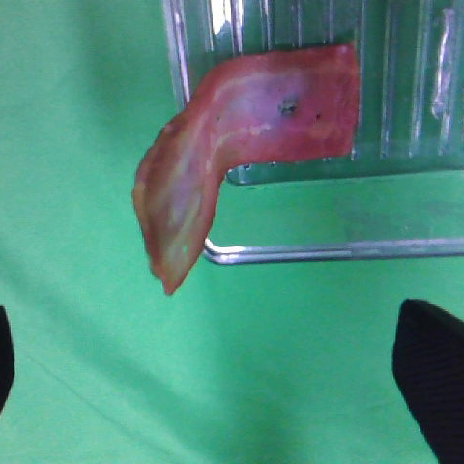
Compute the lateral displacement of the red-brown toy bacon strip near (275, 105) from the center of the fingertips.
1.1 inches right
Going 6.3 inches along the direction the fingers point: short of the red-brown toy bacon strip near (275, 105) still? Answer yes or no.
No
